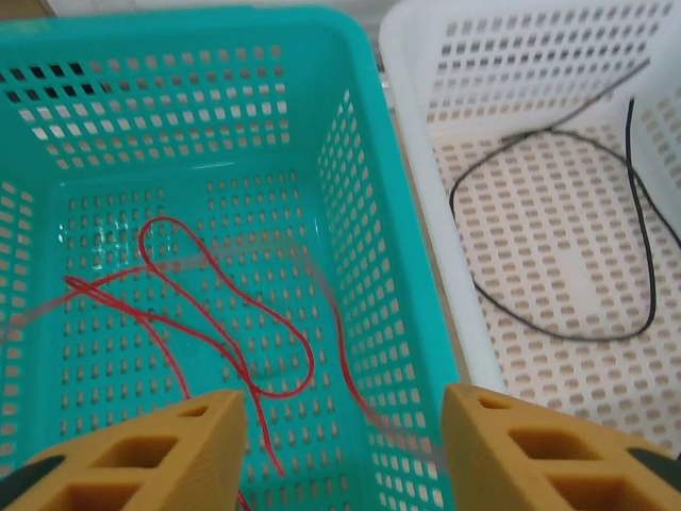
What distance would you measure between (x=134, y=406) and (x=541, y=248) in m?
0.296

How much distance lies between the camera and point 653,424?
266mm

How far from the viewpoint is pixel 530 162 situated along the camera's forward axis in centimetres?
32.9

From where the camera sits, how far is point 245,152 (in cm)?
30.9

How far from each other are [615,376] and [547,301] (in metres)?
0.064

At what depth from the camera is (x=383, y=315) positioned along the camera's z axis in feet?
0.704

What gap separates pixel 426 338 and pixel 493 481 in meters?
0.115

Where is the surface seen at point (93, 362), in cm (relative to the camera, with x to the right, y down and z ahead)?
(-15.4, 6.9, 26.1)

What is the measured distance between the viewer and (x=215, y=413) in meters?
0.078

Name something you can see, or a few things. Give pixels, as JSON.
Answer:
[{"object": "black cable", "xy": [644, 234]}]

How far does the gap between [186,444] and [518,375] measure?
0.256m

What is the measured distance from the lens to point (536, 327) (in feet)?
0.922

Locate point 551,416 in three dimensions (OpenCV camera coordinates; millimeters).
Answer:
(39, 29, 73)

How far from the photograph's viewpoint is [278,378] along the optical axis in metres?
0.264

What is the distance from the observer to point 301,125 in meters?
0.296

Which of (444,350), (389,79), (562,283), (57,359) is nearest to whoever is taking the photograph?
(444,350)

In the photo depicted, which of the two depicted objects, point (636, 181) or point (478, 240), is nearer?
point (478, 240)

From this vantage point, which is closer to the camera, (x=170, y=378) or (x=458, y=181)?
(x=170, y=378)
